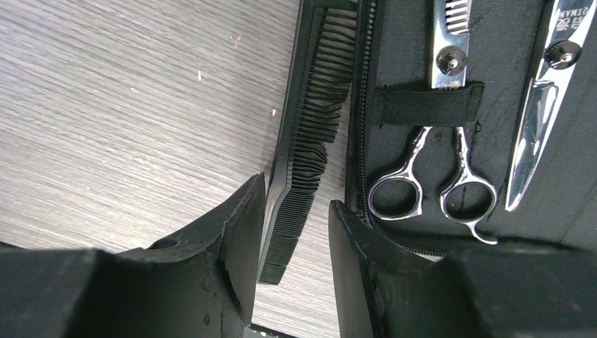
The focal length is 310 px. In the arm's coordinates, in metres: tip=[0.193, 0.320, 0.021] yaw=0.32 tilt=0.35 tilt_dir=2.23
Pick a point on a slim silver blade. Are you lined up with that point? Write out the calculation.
Slim silver blade: at (569, 14)
Spot straight below the gripper: (296, 193)
Offset right in the picture ≈ 0.088 m
Offset up in the picture ≈ 0.085 m
Picture right, in the arm's axes = (cos(yaw), sin(yaw)) = (cos(0.32), sin(0.32)) = (0.949, 0.315)
Picture up, in the arm's axes = (-sin(yaw), cos(yaw)) = (-0.315, 0.949)
Move = offset right × picture right + offset up × picture up = 0.088 × (0.949, 0.315) + 0.085 × (-0.315, 0.949) = (0.057, 0.108) m
New position = tip + move = (0.193, 0.320) + (0.057, 0.108) = (0.250, 0.428) m
Distance to move = √(0.057² + 0.108²) = 0.122 m
Lined up (within 0.02 m)? 0.122 ≥ 0.02, so no
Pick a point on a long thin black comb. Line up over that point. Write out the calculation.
Long thin black comb: at (319, 77)
Spot straight below the gripper: (296, 193)
Offset right in the picture ≈ 0.010 m
Offset up in the picture ≈ 0.060 m
Picture right, in the arm's axes = (cos(yaw), sin(yaw)) = (cos(0.32), sin(0.32)) = (0.949, 0.315)
Picture up, in the arm's axes = (-sin(yaw), cos(yaw)) = (-0.315, 0.949)
Move = offset right × picture right + offset up × picture up = 0.010 × (0.949, 0.315) + 0.060 × (-0.315, 0.949) = (-0.009, 0.060) m
New position = tip + move = (0.193, 0.320) + (-0.009, 0.060) = (0.184, 0.380) m
Distance to move = √((-0.009)² + 0.060²) = 0.061 m
Lined up before moving (within 0.02 m)? 0.061 ≥ 0.02, so no
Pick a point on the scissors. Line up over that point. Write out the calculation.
Scissors: at (450, 56)
Spot straight below the gripper: (296, 193)
Offset right in the picture ≈ 0.055 m
Offset up in the picture ≈ 0.071 m
Picture right, in the arm's axes = (cos(yaw), sin(yaw)) = (cos(0.32), sin(0.32)) = (0.949, 0.315)
Picture up, in the arm's axes = (-sin(yaw), cos(yaw)) = (-0.315, 0.949)
Move = offset right × picture right + offset up × picture up = 0.055 × (0.949, 0.315) + 0.071 × (-0.315, 0.949) = (0.030, 0.085) m
New position = tip + move = (0.193, 0.320) + (0.030, 0.085) = (0.223, 0.405) m
Distance to move = √(0.030² + 0.085²) = 0.090 m
Lined up before moving (within 0.02 m)? 0.090 ≥ 0.02, so no
